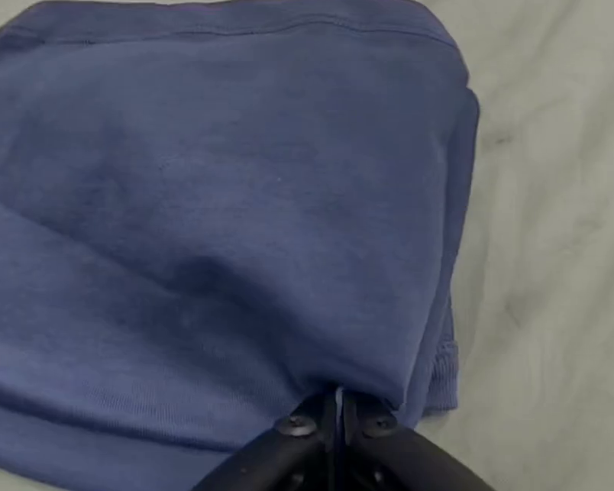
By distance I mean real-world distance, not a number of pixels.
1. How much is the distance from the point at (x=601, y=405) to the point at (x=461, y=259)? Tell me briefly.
Roughly 68 millimeters in a straight line.
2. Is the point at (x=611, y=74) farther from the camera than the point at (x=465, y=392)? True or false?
true
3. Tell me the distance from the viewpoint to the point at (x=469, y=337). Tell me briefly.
Estimated at 123 millimeters.
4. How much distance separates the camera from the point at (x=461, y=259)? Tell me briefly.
About 134 millimeters from the camera.
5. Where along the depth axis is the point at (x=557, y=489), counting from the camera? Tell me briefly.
Estimated at 103 millimeters.
